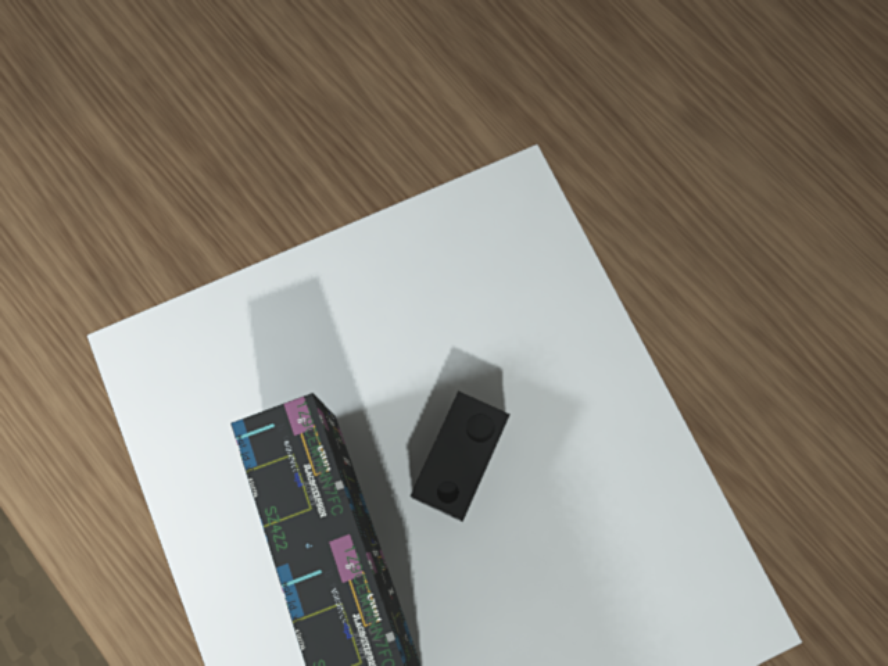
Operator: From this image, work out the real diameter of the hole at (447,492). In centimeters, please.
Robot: 1.5cm
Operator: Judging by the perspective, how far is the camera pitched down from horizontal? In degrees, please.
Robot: 76°
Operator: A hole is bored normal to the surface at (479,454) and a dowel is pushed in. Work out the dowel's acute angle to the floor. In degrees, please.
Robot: 90°
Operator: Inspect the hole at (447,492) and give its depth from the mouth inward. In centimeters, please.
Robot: 0.8cm
